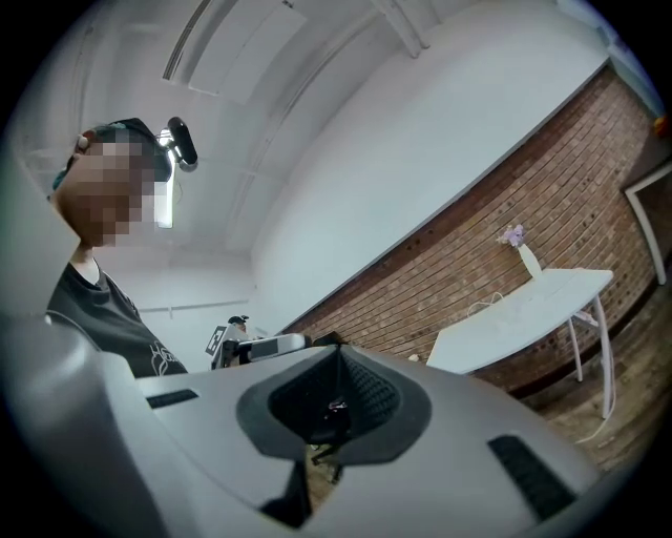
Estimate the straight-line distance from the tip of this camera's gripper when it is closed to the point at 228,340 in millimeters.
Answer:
186

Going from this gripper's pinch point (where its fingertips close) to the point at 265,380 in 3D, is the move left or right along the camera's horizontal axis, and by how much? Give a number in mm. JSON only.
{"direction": "left", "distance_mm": 27}

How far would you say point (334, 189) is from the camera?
1.468 metres

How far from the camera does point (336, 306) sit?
5.416ft

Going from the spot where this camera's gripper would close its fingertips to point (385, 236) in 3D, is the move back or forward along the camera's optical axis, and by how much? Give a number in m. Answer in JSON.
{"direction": "forward", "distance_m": 1.021}

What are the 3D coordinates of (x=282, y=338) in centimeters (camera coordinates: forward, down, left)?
(18.7, 9.0, 7.1)

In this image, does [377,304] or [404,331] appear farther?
[377,304]

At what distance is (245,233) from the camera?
2614mm

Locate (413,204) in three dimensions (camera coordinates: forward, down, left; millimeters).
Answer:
(984, -440, -513)

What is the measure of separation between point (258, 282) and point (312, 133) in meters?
2.500

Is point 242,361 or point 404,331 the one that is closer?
point 242,361

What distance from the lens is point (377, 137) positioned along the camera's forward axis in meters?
1.134

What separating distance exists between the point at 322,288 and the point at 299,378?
1520 mm

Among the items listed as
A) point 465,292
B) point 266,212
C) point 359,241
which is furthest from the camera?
point 266,212

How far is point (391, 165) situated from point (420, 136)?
1.066 feet

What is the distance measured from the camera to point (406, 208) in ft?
3.332

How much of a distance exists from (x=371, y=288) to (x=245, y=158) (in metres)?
2.173

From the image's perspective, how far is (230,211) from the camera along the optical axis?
213.5cm

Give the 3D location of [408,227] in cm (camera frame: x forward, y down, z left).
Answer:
(101.1, -28.0, -48.2)

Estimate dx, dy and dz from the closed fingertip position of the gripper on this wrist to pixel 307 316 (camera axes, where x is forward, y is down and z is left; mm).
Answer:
(1885, 573, 396)

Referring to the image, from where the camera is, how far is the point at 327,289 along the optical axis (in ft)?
5.051

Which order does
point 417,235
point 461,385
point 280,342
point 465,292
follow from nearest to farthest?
point 461,385
point 280,342
point 465,292
point 417,235

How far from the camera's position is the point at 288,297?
201.9 centimetres

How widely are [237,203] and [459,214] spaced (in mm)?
2703

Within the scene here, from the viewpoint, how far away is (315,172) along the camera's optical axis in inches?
65.67

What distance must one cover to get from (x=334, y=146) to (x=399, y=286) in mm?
1580

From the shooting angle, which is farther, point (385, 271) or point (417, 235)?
point (385, 271)
